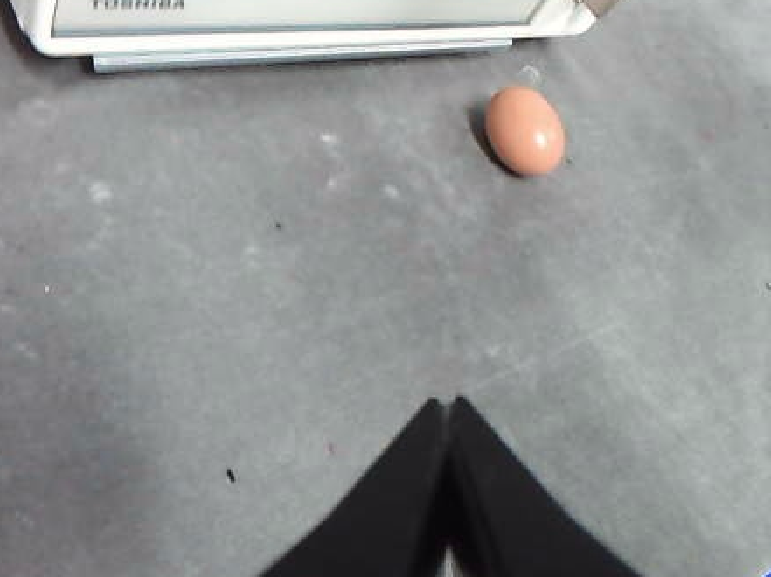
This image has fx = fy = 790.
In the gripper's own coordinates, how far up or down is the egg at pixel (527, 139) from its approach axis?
down: 1.8 in
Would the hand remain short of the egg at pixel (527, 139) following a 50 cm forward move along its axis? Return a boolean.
false
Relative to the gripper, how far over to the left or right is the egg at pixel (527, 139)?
right: 1.8 in
